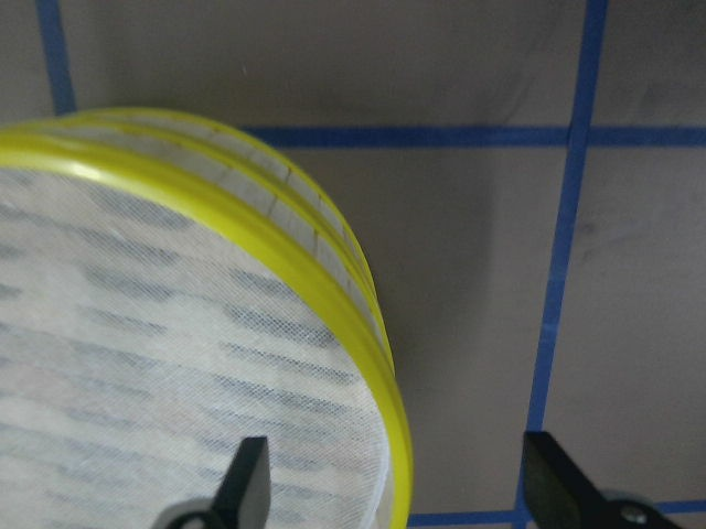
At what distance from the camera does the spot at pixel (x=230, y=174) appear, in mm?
Estimated at 160 mm.

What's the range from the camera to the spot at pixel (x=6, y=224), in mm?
Approximately 166 mm.

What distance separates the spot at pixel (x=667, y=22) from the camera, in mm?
I'd say 235 mm.

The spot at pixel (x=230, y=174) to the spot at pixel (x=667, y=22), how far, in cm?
Best guess: 21.5 cm.

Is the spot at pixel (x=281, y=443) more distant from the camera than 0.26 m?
no

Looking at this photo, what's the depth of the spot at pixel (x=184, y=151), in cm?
Depth: 16.1 cm.

